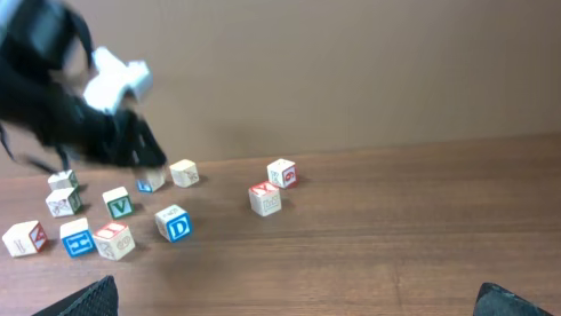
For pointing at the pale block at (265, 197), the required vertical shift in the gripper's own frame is down.
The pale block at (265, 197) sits 37 centimetres from the gripper's fingertips.
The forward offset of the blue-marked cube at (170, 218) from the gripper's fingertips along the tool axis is 30 centimetres.
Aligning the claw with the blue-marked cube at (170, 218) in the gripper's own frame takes 15 centimetres to the left and 17 centimetres down.
